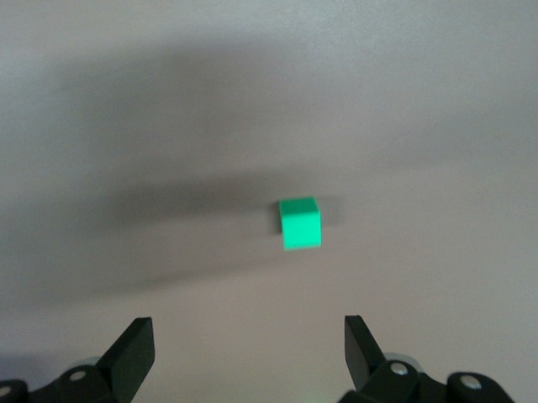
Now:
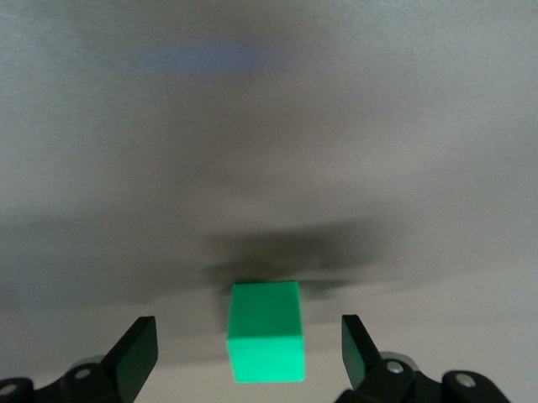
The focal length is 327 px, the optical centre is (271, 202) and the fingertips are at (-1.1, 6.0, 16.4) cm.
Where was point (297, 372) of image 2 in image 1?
[317, 237]
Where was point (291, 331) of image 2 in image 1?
[313, 209]
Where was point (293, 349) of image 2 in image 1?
[314, 221]
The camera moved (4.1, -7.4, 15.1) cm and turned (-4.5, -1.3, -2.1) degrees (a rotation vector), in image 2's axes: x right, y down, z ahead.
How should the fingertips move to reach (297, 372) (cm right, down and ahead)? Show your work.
Same point in image 1: (317, 237)
Lens distortion: small
Without the rotation = (317, 237) rotated by (4.5, 1.3, 2.1) degrees = (323, 213)
Disparity in y = 213 − 372 = -159 px
Pixels from centre = 213 − 202 = 11 px
Depth = (focal length × move down − pixels from centre × move ahead) / disparity = (327 × (-7.4) − 11 × 15.1) / (-159) = (-2419.8 − 166.1) / (-159) = -2585.9 / (-159) = 16.3 cm
Right of the camera = (x − centre x) × depth / focal length = (297 − 271) × 16.3 / 327 = 1.3 cm
Down from the camera = (y − centre y) × depth / focal length = (372 − 202) × 16.3 / 327 = 8.5 cm
Offset = (right, down, depth) − fingertips = (1.3, 8.5, 16.3) − (-1.1, 6.0, 16.4) = (2.4, 2.5, -0.1) cm
Would the fingertips close on that exact spot? no
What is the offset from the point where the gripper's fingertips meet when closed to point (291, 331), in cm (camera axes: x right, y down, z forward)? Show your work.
Same point in image 1: (313, 209)
Lens distortion: small
Without the rotation = (313, 209) rotated by (4.5, 1.3, 2.1) degrees = (321, 185)
Disparity in y = 185 − 331 = -146 px
Pixels from centre = 185 − 202 = -17 px
Depth = (focal length × move down − pixels from centre × move ahead) / disparity = (327 × (-7.4) − (-17) × 15.1) / (-146) = (-2419.8 − (-256.7)) / (-146) = -2163.1 / (-146) = 14.8 cm
Right of the camera = (x − centre x) × depth / focal length = (291 − 271) × 14.8 / 327 = 0.9 cm
Down from the camera = (y − centre y) × depth / focal length = (331 − 202) × 14.8 / 327 = 5.8 cm
Offset = (right, down, depth) − fingertips = (0.9, 5.8, 14.8) − (-1.1, 6.0, 16.4) = (2.0, -0.2, -1.6) cm
Would the fingertips close on that exact spot? yes
